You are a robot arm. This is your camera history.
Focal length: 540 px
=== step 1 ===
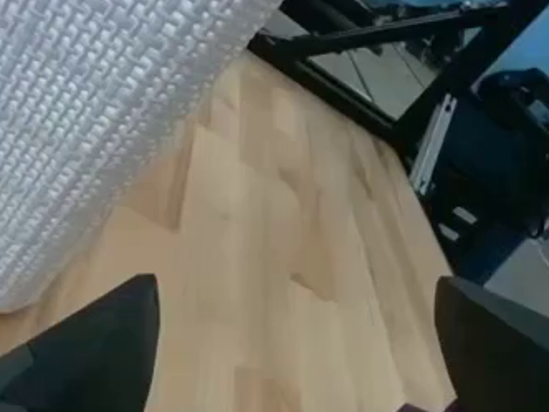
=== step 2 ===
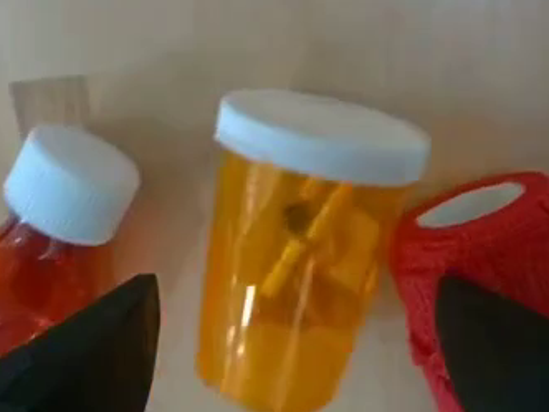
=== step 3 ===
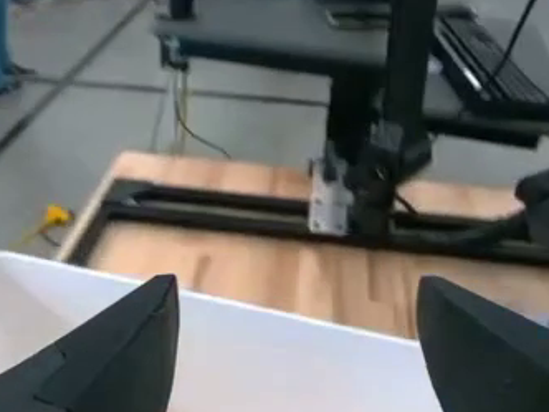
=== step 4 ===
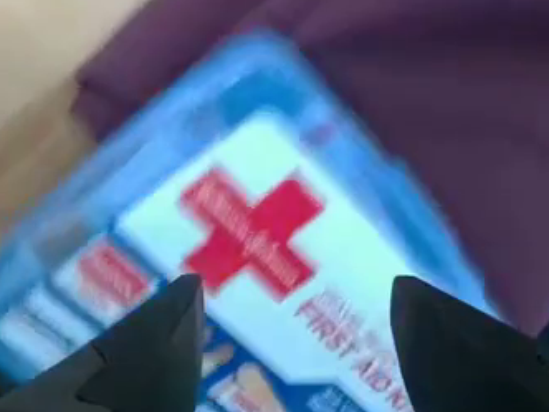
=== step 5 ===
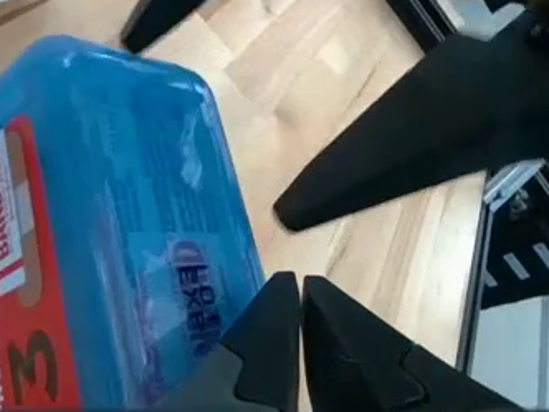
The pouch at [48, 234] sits 9 centimeters from the camera.
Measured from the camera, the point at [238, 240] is 11 centimeters away.
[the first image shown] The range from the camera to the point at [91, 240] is 23 centimeters.
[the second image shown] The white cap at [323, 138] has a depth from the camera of 10 centimeters.
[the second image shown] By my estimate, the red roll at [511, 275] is 11 centimeters from the camera.
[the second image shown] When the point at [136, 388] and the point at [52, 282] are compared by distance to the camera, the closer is the point at [136, 388].
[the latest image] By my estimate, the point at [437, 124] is 11 centimeters from the camera.
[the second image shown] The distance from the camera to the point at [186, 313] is 16 centimeters.
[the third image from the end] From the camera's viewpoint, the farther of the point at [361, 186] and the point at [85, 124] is the point at [85, 124].
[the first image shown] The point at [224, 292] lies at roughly 26 centimeters from the camera.
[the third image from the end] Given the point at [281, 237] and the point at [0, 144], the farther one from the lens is the point at [0, 144].
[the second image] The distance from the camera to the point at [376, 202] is 11 centimeters.
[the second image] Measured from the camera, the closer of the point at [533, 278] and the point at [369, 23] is the point at [533, 278].
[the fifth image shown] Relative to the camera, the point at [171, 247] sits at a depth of 10 centimeters.
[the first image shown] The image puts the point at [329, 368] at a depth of 28 centimeters.
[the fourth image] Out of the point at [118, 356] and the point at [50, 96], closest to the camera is the point at [118, 356].
